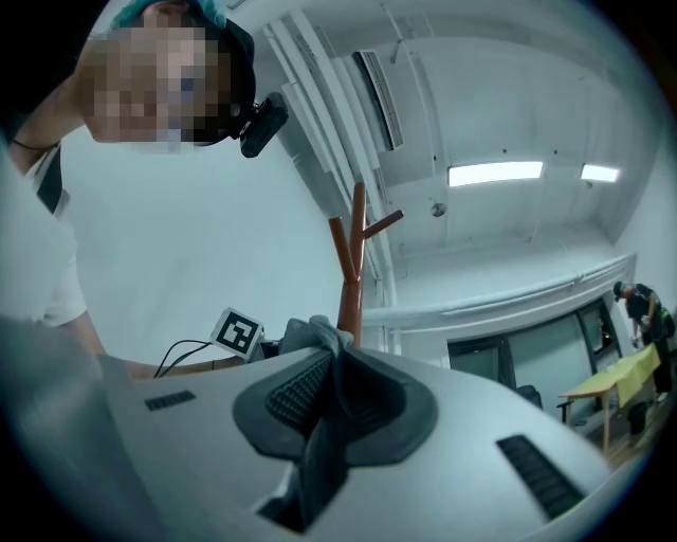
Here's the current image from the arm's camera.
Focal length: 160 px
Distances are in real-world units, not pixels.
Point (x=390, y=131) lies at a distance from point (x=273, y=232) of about 1.16 metres.
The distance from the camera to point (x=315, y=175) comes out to 1.46 metres.
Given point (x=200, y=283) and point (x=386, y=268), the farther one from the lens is point (x=386, y=268).
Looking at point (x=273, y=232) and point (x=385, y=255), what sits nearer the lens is point (x=273, y=232).
